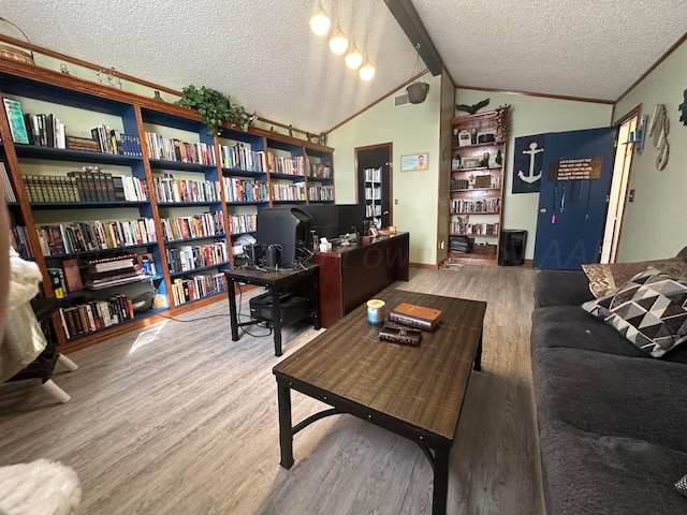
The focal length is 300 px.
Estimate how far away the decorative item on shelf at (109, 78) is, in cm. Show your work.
Endpoints: (96, 75), (121, 82)
Physical size ~ 21.7 cm
Size in the image = sqrt((121 - 96)**2 + (82 - 75)**2) = 26 px
Depth = focal length * physical size / size in the image = 300 * 21.7 / 26 = 250.4 cm
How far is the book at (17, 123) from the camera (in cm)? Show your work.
Endpoints: (11, 98), (22, 143)
Physical size ~ 30.5 cm
Size in the image = sqrt((22 - 11)**2 + (143 - 98)**2) = 46 px
Depth = focal length * physical size / size in the image = 300 * 30.5 / 46 = 198.9 cm
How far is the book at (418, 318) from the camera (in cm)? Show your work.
Endpoints: (390, 311), (438, 322)
Physical size ~ 25.8 cm
Size in the image = sqrt((438 - 390)**2 + (322 - 311)**2) = 49 px
Depth = focal length * physical size / size in the image = 300 * 25.8 / 49 = 158.0 cm
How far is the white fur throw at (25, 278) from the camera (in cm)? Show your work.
Endpoints: (12, 247), (10, 309)
Physical size ~ 19.5 cm
Size in the image = sqrt((12 - 10)**2 + (309 - 247)**2) = 62 px
Depth = focal length * physical size / size in the image = 300 * 19.5 / 62 = 94.4 cm
